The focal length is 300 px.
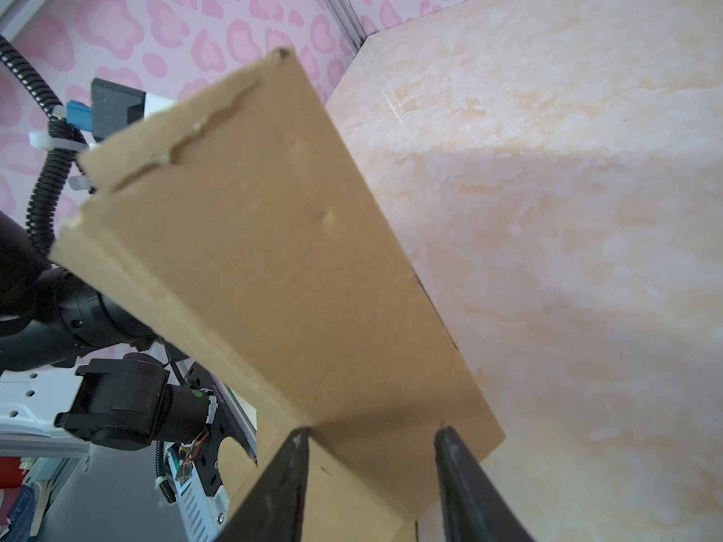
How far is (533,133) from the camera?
0.326 m

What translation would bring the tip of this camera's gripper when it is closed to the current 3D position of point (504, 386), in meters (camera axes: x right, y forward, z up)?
(0.112, 0.144, -0.035)

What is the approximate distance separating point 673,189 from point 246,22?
733 mm

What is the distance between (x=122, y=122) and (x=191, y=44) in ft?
1.777

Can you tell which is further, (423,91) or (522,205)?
(423,91)

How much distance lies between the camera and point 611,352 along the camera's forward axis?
21.0cm

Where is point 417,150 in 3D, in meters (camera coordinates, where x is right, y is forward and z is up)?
(0.079, 0.426, 0.159)

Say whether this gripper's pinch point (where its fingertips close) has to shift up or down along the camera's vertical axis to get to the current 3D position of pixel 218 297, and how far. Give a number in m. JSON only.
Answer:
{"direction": "up", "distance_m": 0.045}

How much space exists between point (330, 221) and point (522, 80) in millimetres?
413

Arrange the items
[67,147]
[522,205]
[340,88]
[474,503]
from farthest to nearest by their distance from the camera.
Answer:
[340,88] > [522,205] > [67,147] > [474,503]

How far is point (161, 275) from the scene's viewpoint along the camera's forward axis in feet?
0.209

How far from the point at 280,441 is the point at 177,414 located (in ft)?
0.979

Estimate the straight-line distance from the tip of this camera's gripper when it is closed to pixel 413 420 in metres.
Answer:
0.019

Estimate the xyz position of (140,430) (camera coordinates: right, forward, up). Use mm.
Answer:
(-244, 340, -164)

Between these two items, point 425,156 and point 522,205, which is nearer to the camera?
point 522,205

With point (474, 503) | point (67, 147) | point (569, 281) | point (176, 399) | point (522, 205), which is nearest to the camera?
point (474, 503)

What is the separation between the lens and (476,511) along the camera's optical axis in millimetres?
62

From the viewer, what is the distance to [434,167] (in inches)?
15.46

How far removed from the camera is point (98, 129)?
0.170m

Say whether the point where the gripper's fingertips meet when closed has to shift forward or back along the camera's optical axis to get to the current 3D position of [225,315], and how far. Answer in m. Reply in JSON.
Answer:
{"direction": "back", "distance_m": 0.023}

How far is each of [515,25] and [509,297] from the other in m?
0.384

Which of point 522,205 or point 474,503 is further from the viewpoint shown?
point 522,205

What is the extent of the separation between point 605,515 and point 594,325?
0.367ft

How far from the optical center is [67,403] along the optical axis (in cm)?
31.2

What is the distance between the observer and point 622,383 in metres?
0.200

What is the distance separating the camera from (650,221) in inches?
9.03

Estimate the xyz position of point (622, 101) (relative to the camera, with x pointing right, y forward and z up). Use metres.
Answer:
(0.249, 0.283, 0.151)
